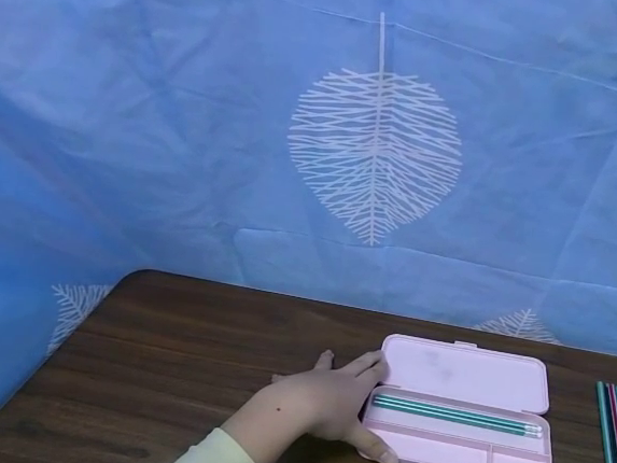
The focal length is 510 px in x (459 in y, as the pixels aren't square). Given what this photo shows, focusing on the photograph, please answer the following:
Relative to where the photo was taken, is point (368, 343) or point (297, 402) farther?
point (368, 343)

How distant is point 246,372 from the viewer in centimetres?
60.1

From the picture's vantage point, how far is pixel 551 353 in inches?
24.16

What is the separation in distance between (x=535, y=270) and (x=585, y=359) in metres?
0.20

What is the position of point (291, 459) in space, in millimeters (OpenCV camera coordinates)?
(-17, 257, 515)

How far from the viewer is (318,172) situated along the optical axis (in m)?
0.52

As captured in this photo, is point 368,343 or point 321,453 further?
point 368,343

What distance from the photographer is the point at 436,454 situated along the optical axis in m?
0.49

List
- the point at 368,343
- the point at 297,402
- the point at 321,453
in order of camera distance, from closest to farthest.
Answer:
the point at 297,402 → the point at 321,453 → the point at 368,343

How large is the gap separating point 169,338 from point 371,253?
0.27 metres

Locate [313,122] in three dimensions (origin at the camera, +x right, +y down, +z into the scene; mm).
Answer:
(6, -108, 478)

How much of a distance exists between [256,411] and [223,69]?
314mm

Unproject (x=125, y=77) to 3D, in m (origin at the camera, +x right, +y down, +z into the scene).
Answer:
(-0.144, -0.136, 0.459)

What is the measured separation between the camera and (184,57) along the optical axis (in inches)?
17.42

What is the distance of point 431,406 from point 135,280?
1.440ft

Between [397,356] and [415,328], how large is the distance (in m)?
0.06

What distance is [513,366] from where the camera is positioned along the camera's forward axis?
0.58 m

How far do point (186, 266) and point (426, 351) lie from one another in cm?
33.7

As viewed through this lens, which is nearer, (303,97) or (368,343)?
(303,97)

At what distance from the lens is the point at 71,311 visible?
2.138 ft

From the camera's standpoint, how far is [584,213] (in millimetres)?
456

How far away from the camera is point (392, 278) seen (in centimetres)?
62.0

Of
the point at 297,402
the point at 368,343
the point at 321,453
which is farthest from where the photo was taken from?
the point at 368,343
